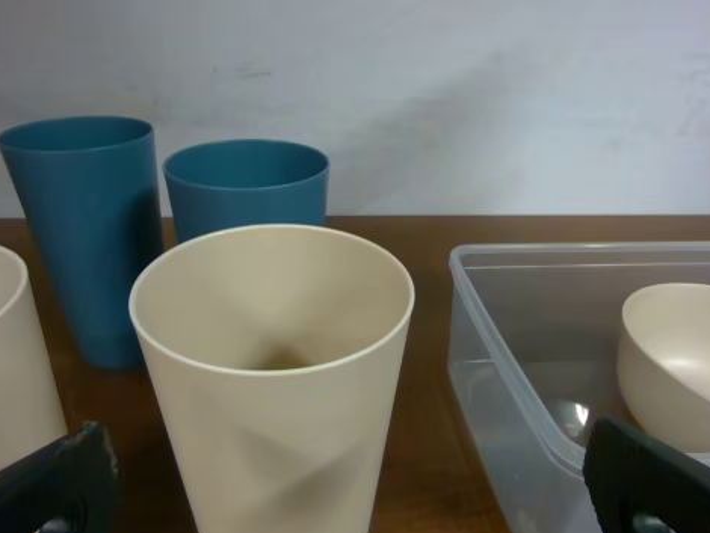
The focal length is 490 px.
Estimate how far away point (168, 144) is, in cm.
58.1
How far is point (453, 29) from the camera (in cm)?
55.7
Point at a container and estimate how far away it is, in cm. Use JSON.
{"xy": [541, 295], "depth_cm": 35.9}
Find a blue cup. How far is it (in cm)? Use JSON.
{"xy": [80, 160], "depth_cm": 27.9}
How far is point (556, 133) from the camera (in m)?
0.630
